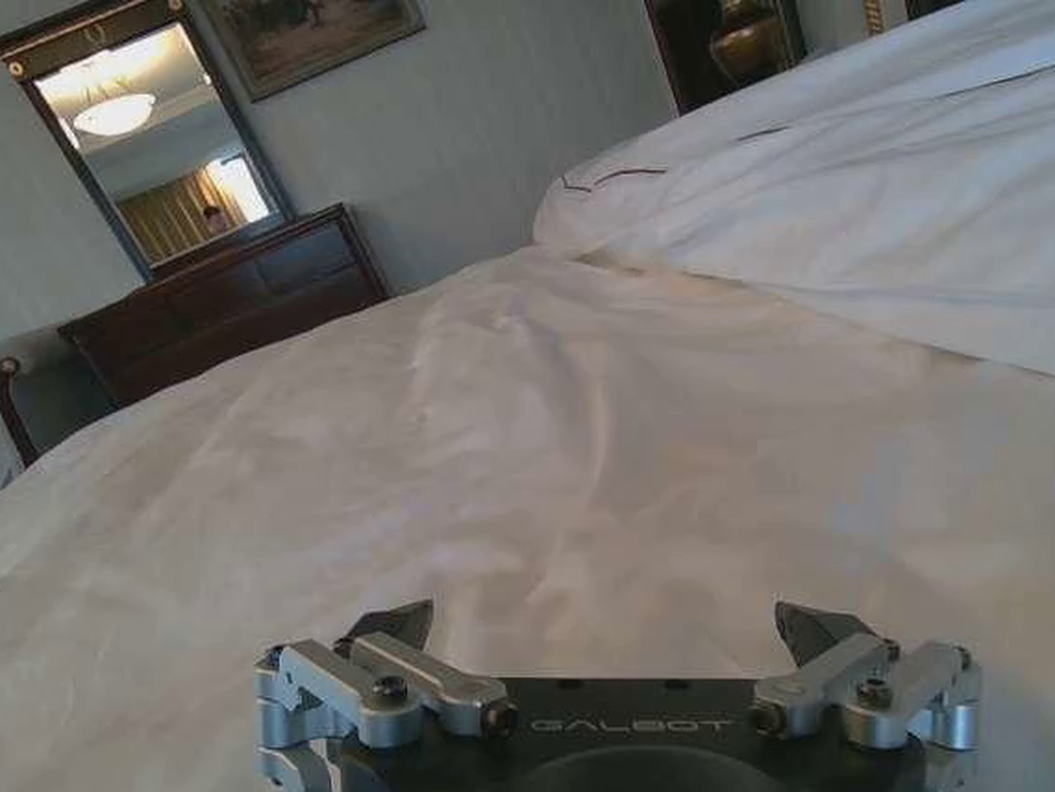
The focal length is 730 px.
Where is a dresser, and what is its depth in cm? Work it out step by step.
Location: (302, 276)
Edges: (89, 362), (365, 250)
Apparent size = sqrt((365 - 89)^2 + (362 - 250)^2) = 298 px
Actual size: about 113.0 cm
Distance = focal length * actual size / apparent size = 730 * 113.0 / 298 = 276.8 cm
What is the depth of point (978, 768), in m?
0.163
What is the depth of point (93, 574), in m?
0.530
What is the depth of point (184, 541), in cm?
52.0
